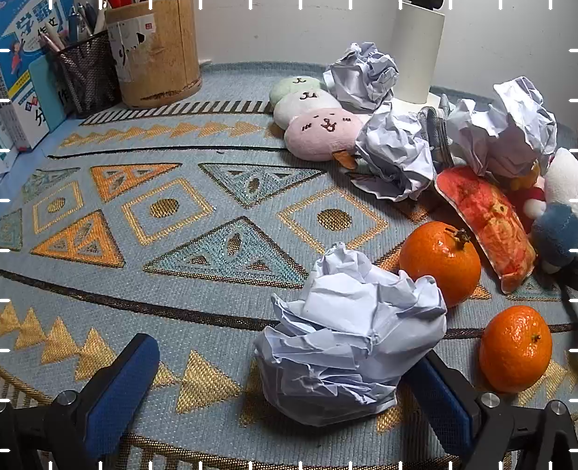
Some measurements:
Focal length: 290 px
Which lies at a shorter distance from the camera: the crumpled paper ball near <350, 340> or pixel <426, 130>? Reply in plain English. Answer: The crumpled paper ball near <350, 340> sits closer.
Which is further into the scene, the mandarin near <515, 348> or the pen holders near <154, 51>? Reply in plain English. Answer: the pen holders
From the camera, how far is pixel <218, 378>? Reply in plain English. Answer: Pixel <218, 378> sits about 10.7 centimetres away.
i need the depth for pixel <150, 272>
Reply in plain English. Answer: Estimated at 13.9 centimetres.
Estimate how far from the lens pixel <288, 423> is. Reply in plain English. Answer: The camera is 9.6 centimetres from pixel <288, 423>.
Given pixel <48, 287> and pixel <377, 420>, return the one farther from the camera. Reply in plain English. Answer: The farther one is pixel <48, 287>.
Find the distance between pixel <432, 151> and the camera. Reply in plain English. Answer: 16.9 centimetres from the camera.
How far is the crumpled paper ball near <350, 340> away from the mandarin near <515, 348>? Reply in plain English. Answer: Just about 8.1 centimetres.
